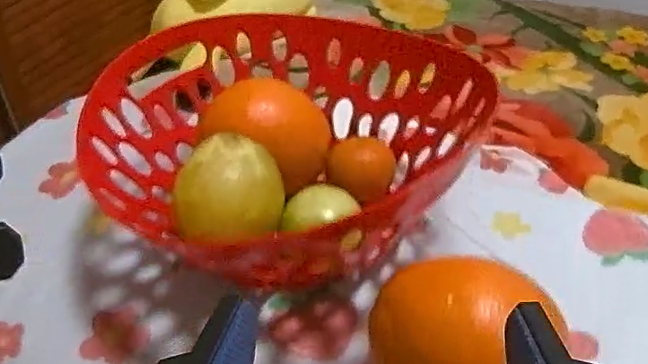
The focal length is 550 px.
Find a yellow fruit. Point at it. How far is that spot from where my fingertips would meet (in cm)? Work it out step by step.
Where the fingertips would meet: at (383, 316), depth ≈ 12.9 cm
Yellow fruit: at (226, 187), depth ≈ 26.6 cm
Forward = object depth − fingertip depth = 26.6 − 12.9 = 13.7 cm
Right of the fingertips ≈ -7.6 cm
Down from the fingertips ≈ -2.5 cm
Distance = √(forward² + right² + down²) = √(13.7² + (-7.6)² + (-2.5)²) = 15.9 cm
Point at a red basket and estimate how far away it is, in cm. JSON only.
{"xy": [411, 91], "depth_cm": 37.0}
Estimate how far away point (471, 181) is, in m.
0.380
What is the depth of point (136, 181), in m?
0.309
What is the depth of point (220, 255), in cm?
22.2
